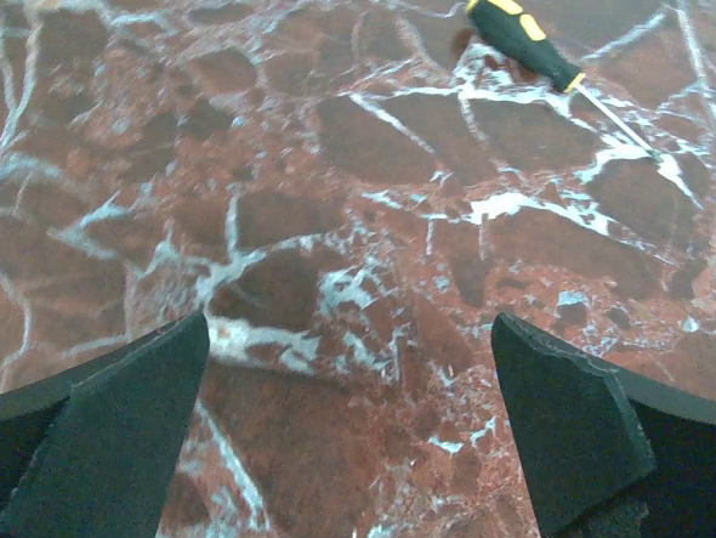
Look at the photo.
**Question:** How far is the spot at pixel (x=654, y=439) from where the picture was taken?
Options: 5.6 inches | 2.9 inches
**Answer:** 2.9 inches

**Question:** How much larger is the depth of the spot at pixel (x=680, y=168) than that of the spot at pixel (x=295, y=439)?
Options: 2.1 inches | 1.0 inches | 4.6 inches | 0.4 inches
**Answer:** 4.6 inches

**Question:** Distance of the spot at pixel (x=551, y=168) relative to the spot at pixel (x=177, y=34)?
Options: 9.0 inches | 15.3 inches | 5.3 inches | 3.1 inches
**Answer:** 9.0 inches

